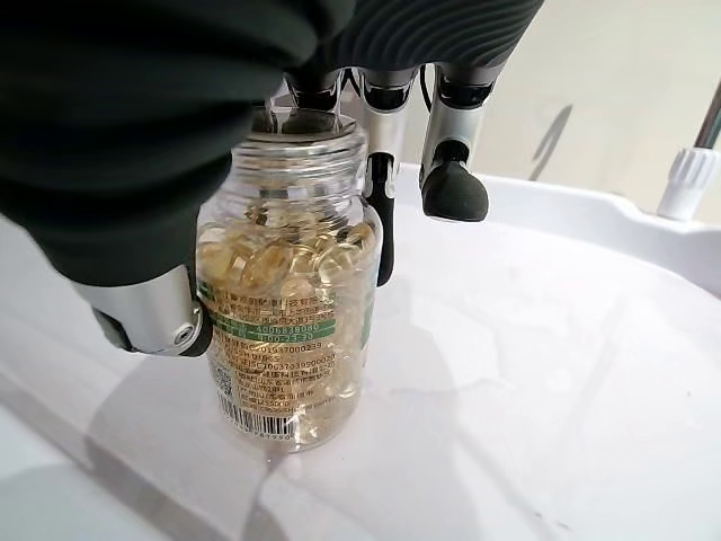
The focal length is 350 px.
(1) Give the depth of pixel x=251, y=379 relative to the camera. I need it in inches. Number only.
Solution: 3.8
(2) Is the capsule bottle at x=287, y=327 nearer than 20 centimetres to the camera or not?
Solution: Yes
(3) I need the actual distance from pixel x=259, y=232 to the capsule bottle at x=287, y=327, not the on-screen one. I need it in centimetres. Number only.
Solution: 2.5
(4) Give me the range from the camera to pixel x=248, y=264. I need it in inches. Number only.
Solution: 3.1
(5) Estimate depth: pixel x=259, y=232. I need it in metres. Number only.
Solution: 0.081
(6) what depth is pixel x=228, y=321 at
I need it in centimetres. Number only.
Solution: 8.6
